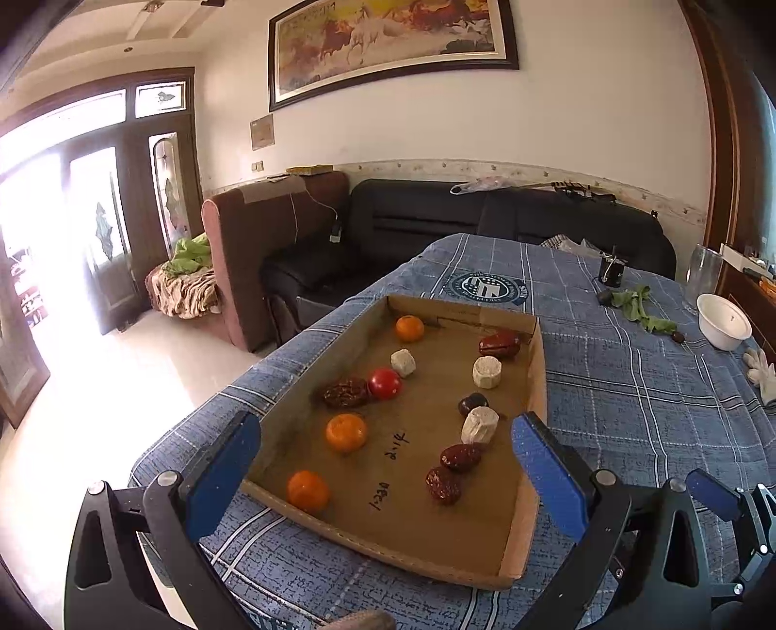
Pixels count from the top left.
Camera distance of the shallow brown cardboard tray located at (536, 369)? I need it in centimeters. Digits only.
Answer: 27.4
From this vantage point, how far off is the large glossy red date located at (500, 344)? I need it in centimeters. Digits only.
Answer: 31.5
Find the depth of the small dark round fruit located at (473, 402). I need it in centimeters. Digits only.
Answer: 24.4
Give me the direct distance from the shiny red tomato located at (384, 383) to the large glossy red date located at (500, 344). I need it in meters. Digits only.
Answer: 0.140
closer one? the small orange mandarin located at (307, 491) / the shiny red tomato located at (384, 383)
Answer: small orange mandarin
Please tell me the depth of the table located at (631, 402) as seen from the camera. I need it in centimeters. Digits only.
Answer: 24.2
